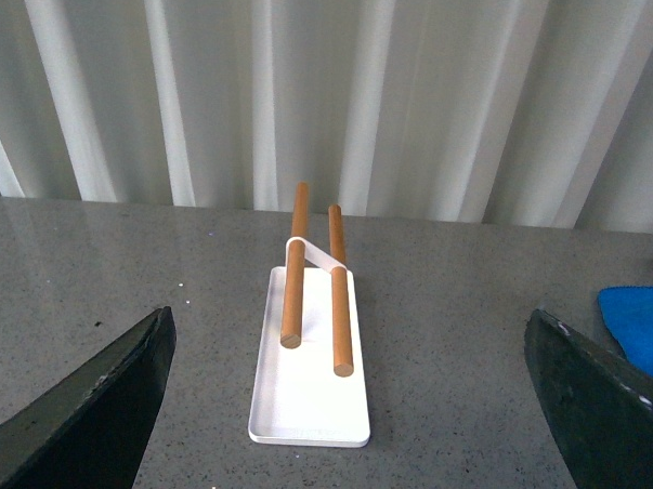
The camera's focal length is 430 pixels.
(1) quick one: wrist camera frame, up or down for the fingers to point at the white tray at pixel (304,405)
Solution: Down
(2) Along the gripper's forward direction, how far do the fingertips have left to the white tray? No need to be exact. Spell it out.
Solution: Nineteen centimetres
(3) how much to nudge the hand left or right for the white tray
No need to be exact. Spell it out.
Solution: Left one centimetre
